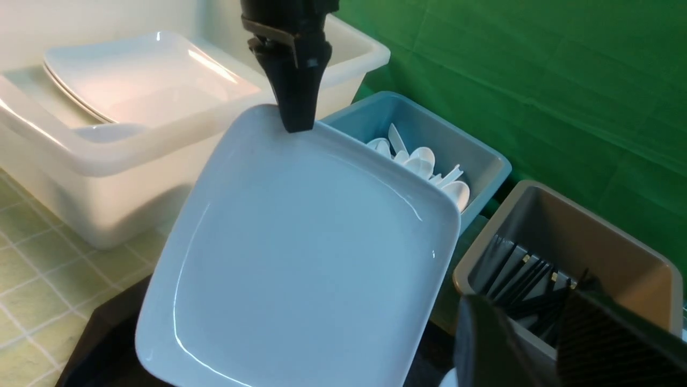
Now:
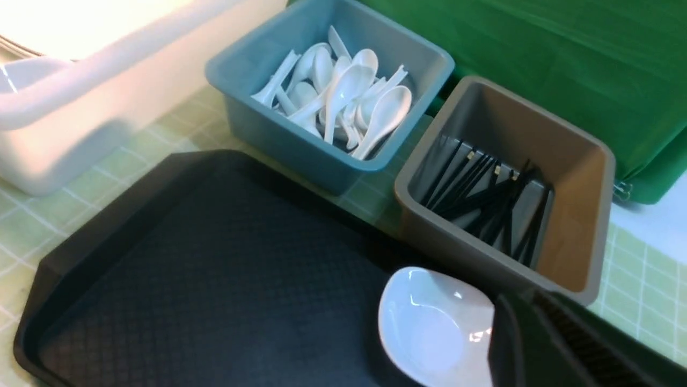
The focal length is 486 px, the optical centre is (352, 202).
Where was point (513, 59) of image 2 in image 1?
[572, 168]
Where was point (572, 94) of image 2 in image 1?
[633, 206]
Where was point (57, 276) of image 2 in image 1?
[104, 328]
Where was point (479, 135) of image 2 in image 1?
[534, 239]
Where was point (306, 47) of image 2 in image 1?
[367, 140]
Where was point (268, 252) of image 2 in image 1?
hidden
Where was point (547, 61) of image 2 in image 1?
[607, 172]
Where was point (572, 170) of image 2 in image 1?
[635, 284]
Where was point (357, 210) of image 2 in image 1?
hidden
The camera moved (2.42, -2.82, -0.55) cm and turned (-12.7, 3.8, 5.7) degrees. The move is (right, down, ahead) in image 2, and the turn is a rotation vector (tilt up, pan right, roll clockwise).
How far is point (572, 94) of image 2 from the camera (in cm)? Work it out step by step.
In image 1: (633, 206)
Lens distortion: small
Without the rotation = (633, 206) rotated by (12.7, -3.8, -5.7) degrees = (593, 72)
Shift in y = 72 - 94 = -22 px
Pixels from centre = 72 - 202 = -130 px
Depth = (focal length * move down - pixels from centre * move ahead) / shift = (486 * (-2.82) - (-130) * (-0.55)) / (-22) = (-1370.52 - 71.5) / (-22) = -1442.02 / (-22) = 65.5 cm
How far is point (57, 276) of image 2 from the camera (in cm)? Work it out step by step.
In image 1: (104, 328)
Lens distortion: small
Without the rotation = (104, 328) rotated by (12.7, -3.8, -5.7) degrees = (81, 245)
Shift in y = 245 - 276 = -31 px
Pixels from centre = 245 - 202 = 43 px
Depth = (focal length * move down - pixels from centre * move ahead) / shift = (486 * (-2.82) - 43 * (-0.55)) / (-31) = (-1370.52 - (-23.65)) / (-31) = -1346.87 / (-31) = 43.4 cm
